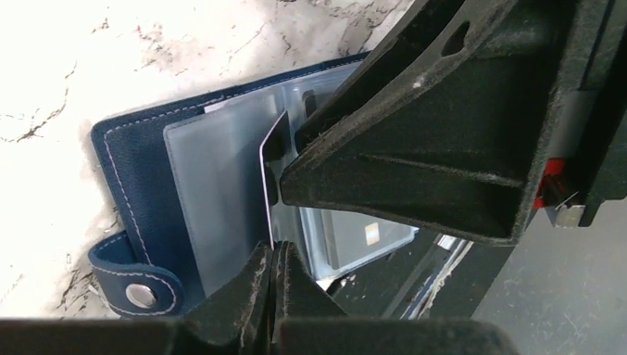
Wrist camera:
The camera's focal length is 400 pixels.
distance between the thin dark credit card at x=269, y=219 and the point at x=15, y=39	10.3 cm
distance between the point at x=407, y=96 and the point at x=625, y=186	6.4 cm
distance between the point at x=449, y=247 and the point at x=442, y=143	16.6 cm
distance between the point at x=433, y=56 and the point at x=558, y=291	36.4 cm
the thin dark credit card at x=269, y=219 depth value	16.0 cm
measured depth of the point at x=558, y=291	37.8 cm
